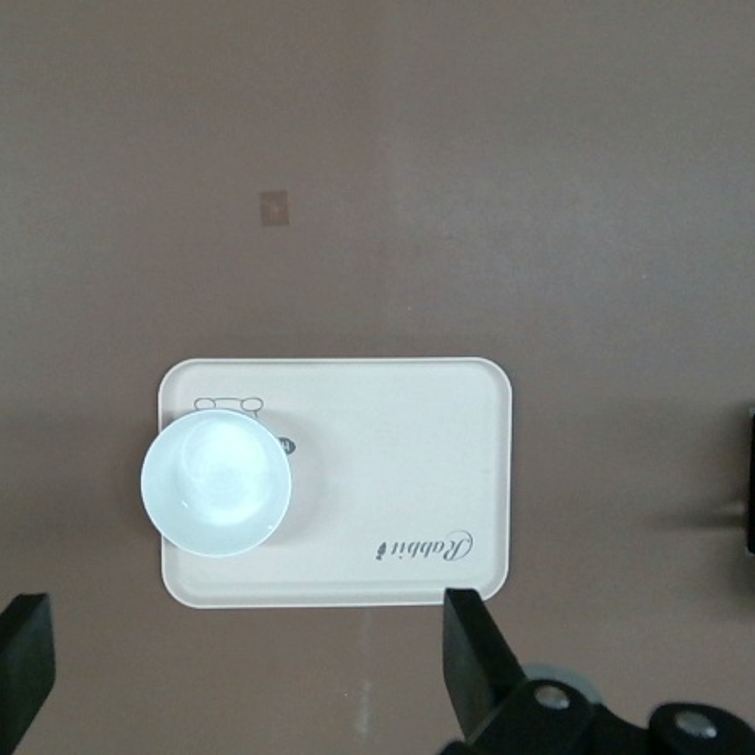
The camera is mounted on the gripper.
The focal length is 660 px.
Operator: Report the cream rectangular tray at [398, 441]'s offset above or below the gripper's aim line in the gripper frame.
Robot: 0.051 m down
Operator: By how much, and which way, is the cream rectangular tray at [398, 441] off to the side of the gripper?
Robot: 0.103 m right
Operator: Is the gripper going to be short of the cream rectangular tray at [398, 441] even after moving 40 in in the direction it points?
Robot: no
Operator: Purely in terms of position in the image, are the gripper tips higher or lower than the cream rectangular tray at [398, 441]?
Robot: lower
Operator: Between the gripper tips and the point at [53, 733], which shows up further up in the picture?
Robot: the gripper tips
